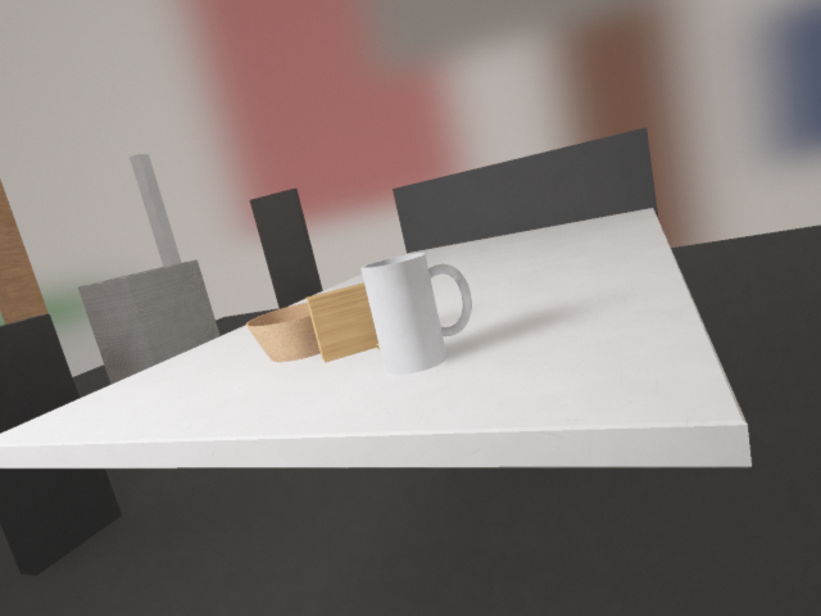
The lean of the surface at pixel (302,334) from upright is 19 degrees.
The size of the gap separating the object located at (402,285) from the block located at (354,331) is 7 cm.
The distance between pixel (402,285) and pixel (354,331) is 16 cm.
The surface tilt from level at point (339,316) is 90 degrees.
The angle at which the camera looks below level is 11 degrees.
